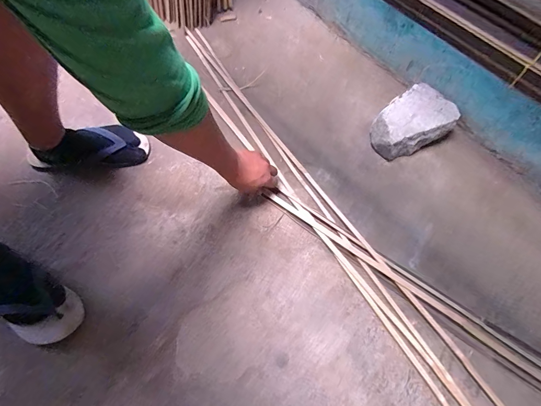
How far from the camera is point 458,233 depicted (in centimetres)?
74.1

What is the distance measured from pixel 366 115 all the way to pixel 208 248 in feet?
1.764

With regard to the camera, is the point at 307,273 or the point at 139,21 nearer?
the point at 139,21

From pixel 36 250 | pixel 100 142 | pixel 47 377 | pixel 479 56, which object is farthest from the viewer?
pixel 100 142

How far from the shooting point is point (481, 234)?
2.469 ft

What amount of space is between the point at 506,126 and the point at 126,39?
2.674ft

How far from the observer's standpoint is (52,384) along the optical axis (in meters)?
0.581

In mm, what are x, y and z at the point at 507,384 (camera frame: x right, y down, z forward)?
(437, 334, 602)

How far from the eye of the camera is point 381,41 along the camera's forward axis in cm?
88.1

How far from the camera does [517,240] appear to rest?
0.769 m

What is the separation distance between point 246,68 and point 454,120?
551mm

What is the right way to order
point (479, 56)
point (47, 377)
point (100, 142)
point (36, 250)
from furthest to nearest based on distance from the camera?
point (100, 142) → point (36, 250) → point (47, 377) → point (479, 56)

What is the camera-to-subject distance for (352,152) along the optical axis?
0.822 meters

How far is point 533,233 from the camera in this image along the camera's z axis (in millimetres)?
772

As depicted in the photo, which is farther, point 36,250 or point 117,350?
point 36,250

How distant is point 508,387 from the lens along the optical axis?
60.0 centimetres

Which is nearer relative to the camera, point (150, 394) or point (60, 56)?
point (60, 56)

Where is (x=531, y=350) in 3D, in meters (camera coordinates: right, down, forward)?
(0.502, 0.284, 0.629)

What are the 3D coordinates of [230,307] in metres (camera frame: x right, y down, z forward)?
(-0.081, 0.213, 0.659)

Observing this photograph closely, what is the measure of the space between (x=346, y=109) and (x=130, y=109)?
65.4cm

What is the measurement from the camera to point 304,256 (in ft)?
2.305

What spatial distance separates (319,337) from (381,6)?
79.2 cm

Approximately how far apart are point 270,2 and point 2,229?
95.4 cm
